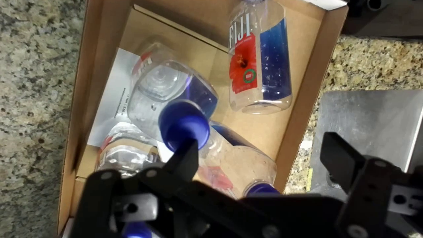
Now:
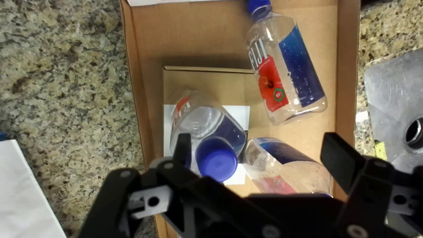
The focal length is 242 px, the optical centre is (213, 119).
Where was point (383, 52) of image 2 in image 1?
[343, 81]
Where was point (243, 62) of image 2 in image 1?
[220, 39]
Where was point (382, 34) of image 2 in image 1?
[347, 65]
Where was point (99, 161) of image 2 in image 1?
[10, 89]
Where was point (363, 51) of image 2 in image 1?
[328, 73]
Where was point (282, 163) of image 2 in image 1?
[233, 145]
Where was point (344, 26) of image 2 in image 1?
[322, 42]
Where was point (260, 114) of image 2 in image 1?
[220, 98]
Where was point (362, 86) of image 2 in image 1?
[317, 106]
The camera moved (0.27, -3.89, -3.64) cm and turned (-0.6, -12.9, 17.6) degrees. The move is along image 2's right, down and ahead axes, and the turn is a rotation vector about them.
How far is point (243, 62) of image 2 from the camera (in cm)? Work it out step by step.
Match in image 1: (220, 39)
Lens distortion: small
Without the rotation = (220, 39) rotated by (0.6, 12.9, -17.6) degrees = (249, 28)
Disparity in y = 28 − 62 = -34 px
Pixels from centre = 28 − 119 = -91 px
Depth = (focal length × move down − pixels from centre × move ahead) / disparity = (242 × (-3.89) − (-91) × (-3.64)) / (-34) = (-941.38 − 331.24) / (-34) = -1272.62 / (-34) = 37.4 cm
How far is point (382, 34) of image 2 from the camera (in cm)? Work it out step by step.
Match in image 1: (347, 65)
Lens distortion: small
Without the rotation = (347, 65) rotated by (0.6, 12.9, -17.6) degrees = (401, 0)
Disparity in y = 0 − 34 = -34 px
Pixels from centre = 0 − 119 = -119 px
Depth = (focal length × move down − pixels from centre × move ahead) / disparity = (242 × (-3.89) − (-119) × (-3.64)) / (-34) = (-941.38 − 433.16) / (-34) = -1374.54 / (-34) = 40.4 cm
